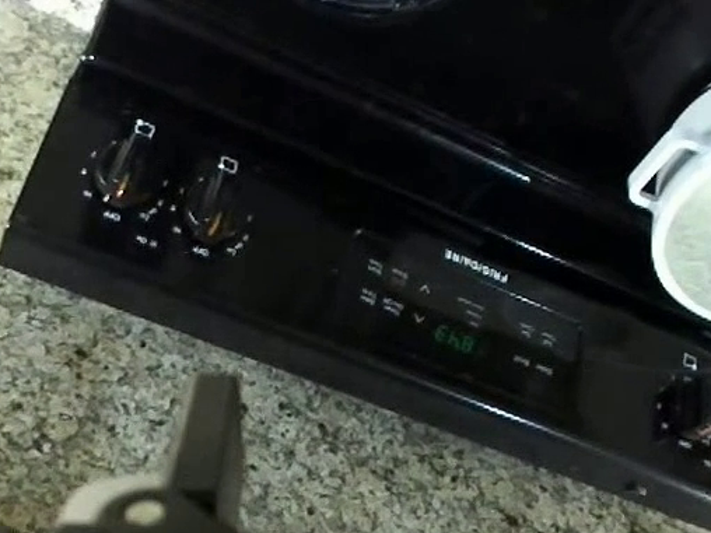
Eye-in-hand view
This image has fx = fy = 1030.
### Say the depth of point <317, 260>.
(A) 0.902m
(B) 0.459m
A

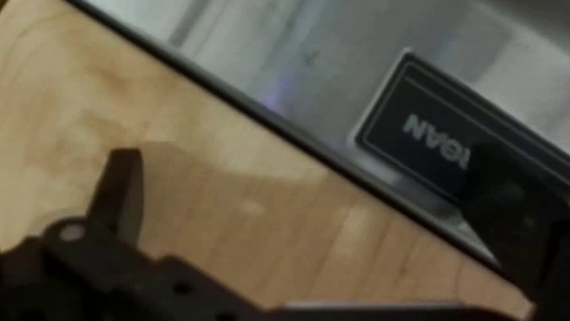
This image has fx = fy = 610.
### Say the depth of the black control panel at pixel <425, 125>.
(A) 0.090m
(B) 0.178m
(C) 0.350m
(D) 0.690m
B

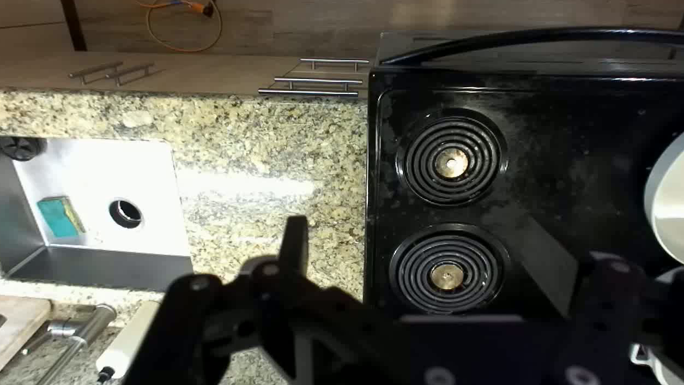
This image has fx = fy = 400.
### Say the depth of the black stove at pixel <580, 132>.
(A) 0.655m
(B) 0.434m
A

